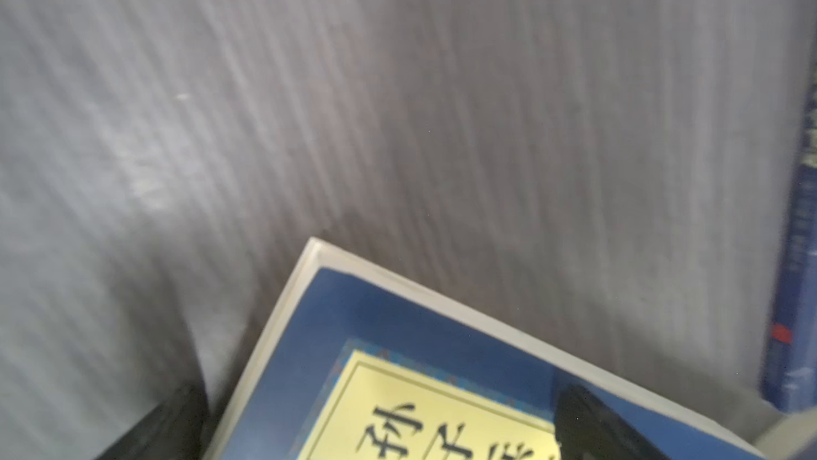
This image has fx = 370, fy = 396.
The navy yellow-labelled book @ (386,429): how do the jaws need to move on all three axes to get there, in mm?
right 3 mm, down 2 mm and back 3 mm
